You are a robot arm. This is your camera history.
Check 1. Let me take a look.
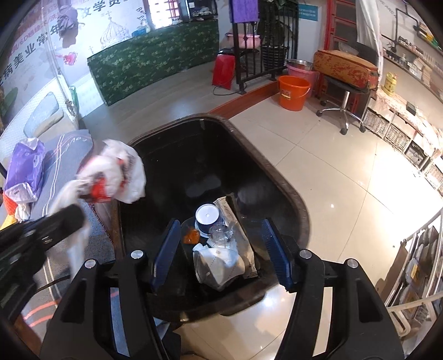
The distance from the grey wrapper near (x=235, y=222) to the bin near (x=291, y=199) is 27.9 centimetres.
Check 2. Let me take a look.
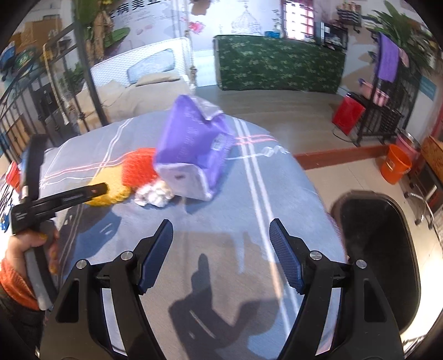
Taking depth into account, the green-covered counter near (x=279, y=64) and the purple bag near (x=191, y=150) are 212.3 centimetres apart.
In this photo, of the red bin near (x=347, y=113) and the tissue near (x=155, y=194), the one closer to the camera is the tissue.
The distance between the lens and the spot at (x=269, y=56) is 158.2 centimetres.
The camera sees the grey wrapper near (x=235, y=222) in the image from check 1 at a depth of 42.7 centimetres.
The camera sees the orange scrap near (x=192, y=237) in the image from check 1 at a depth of 43.8 centimetres.
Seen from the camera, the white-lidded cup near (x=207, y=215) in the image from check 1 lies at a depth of 43.1 centimetres.
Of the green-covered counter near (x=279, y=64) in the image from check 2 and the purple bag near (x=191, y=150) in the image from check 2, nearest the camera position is the purple bag.
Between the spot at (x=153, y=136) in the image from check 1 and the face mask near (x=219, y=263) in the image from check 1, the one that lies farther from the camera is the face mask near (x=219, y=263) in the image from check 1.
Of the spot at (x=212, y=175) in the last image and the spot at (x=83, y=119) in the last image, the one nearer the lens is the spot at (x=212, y=175) in the last image.
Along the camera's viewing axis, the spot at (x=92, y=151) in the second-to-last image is 24.1 centimetres out.
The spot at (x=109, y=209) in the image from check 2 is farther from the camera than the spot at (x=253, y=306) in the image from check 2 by 9.9 centimetres.
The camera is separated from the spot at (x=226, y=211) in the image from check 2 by 21.0 centimetres.
